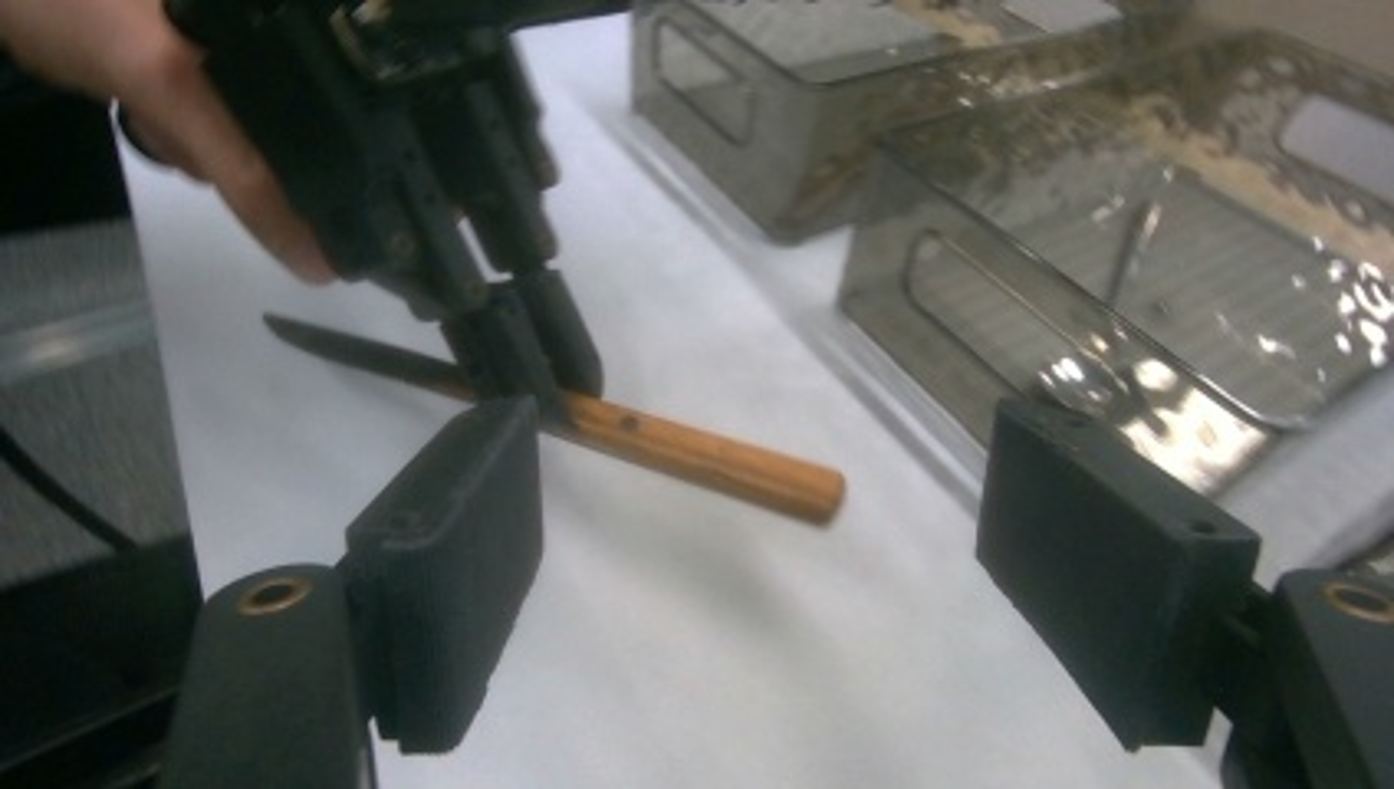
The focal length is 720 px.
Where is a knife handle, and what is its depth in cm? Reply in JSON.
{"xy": [715, 461], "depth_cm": 19.4}
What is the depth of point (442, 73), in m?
0.171
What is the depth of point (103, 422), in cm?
104.0
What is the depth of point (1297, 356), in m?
0.301
